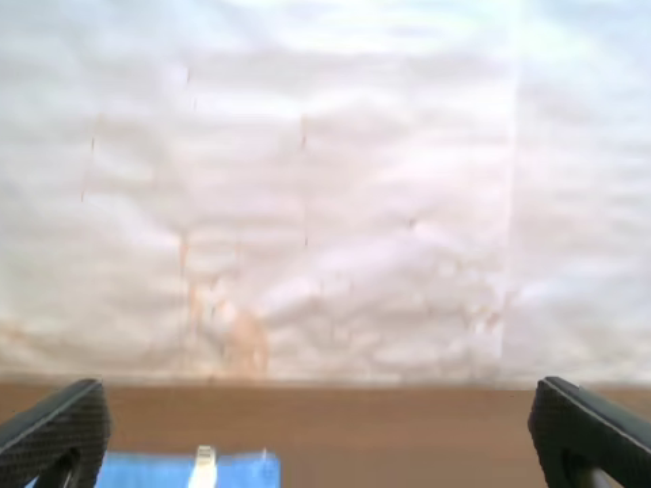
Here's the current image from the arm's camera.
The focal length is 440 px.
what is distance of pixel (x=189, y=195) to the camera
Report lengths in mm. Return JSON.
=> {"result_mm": 625}
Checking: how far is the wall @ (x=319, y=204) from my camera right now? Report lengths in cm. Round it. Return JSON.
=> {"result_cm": 64}
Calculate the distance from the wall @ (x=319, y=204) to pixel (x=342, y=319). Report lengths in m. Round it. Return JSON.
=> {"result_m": 0.18}
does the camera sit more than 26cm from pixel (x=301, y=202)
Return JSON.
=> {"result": true}
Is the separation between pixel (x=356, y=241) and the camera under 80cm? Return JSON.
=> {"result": true}
